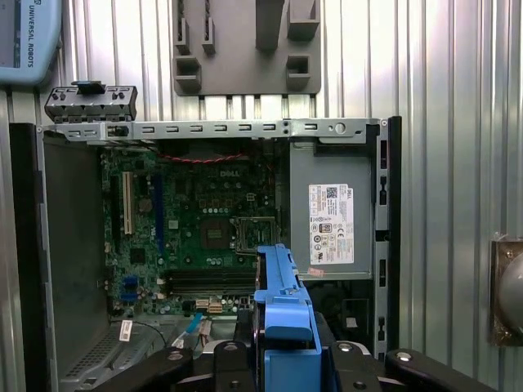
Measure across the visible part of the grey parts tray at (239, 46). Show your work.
Real size: about 20.1 cm
Edge pixels: (175, 47), (319, 47)
Apparent size = 319 - 175 = 144 px
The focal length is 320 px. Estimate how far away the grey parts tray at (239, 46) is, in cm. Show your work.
Depth = focal length * real size / apparent size = 320 * 20.1 / 144 = 44.7 cm
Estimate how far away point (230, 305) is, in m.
0.458
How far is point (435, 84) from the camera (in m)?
0.462
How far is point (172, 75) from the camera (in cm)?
46.2
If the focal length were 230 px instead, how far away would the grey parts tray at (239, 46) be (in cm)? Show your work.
Depth = focal length * real size / apparent size = 230 * 20.1 / 144 = 32.1 cm
